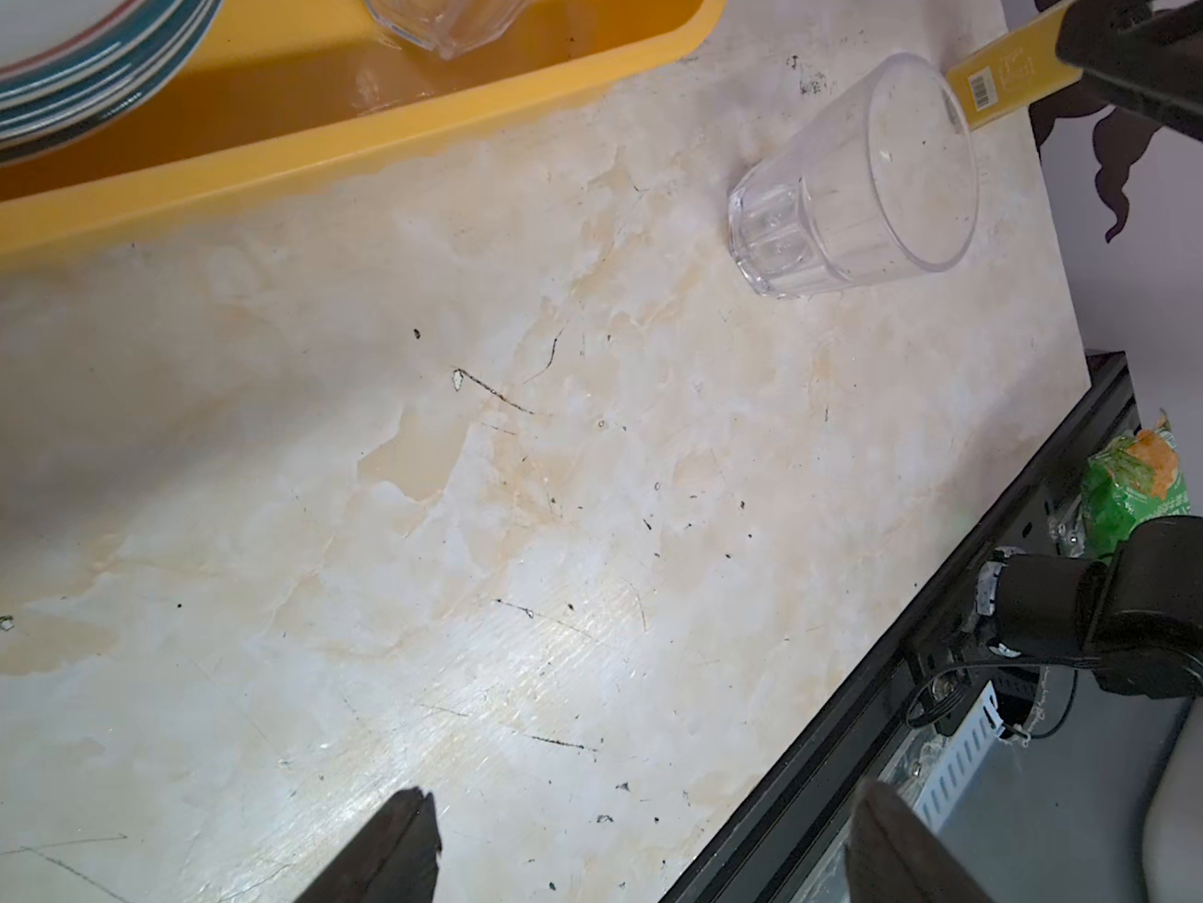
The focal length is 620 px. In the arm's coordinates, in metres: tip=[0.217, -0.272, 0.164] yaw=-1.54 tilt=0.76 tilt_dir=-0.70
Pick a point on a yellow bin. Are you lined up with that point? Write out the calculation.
Yellow bin: pixel (298, 99)
Going straight down, the gripper lands at: (397, 652)
Error right in the picture ≈ -0.040 m
Error up in the picture ≈ 0.175 m
Picture right, in the arm's axes = (cos(yaw), sin(yaw)) = (cos(-1.54), sin(-1.54)) = (0.031, -1.000)
Picture up, in the arm's axes = (-sin(yaw), cos(yaw)) = (1.000, 0.031)
Move = error right × picture right + error up × picture up = -0.040 × (0.031, -1.000) + 0.175 × (1.000, 0.031) = (0.174, 0.045) m
Target = tip + move = (0.217, -0.272) + (0.174, 0.045) = (0.391, -0.227) m
Distance to move = √(0.174² + 0.045²) = 0.180 m
Lined up (within 0.02 m)? 0.180 ≥ 0.02, so no
